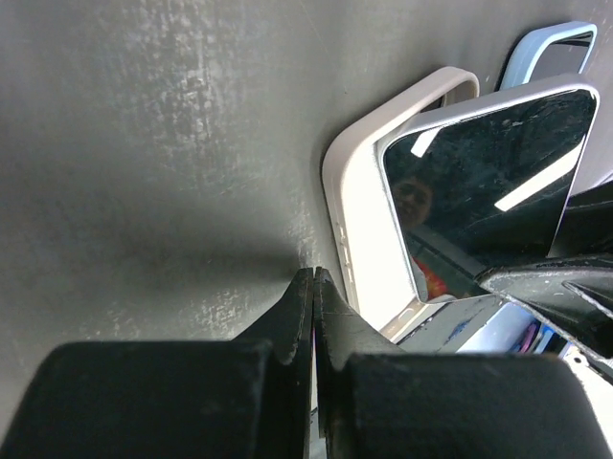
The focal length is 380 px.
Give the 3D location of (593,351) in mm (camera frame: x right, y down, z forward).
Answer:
(143, 62, 187)

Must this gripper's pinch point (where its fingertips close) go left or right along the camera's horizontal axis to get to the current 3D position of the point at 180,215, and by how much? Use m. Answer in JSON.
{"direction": "left", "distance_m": 0.036}

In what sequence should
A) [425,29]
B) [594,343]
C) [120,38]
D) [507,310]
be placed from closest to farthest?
[120,38], [425,29], [594,343], [507,310]

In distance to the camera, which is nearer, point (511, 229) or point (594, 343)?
point (511, 229)

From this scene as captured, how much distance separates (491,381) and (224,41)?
8.4 centimetres

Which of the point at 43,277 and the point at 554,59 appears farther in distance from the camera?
the point at 554,59

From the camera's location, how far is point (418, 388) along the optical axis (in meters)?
0.031

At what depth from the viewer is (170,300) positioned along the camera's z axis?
0.368ft

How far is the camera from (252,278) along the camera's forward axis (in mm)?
132

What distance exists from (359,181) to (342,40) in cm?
4.4

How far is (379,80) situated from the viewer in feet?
0.409

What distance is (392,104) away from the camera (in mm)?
128

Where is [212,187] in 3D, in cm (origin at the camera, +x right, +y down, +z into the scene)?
(-2.7, -1.2, 10.2)

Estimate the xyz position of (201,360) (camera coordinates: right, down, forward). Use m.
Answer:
(-0.010, 0.012, 0.033)

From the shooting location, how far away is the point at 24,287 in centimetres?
8.2

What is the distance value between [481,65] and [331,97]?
0.089 metres

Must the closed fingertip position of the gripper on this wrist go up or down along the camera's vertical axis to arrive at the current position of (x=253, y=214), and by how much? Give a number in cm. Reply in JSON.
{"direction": "up", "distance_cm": 2.4}

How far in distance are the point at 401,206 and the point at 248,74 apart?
80 millimetres

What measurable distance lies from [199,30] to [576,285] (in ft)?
0.611

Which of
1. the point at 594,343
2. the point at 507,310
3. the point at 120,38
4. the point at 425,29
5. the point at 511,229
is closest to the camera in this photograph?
the point at 120,38

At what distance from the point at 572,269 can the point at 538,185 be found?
47mm

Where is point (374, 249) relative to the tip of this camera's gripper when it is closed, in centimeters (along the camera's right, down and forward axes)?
(2.6, -1.1, 1.2)

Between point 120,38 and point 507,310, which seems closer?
point 120,38

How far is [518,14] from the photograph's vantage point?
162mm

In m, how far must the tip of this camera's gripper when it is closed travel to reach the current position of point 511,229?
0.093

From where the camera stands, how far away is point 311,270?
0.145m

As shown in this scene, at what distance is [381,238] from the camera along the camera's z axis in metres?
0.160
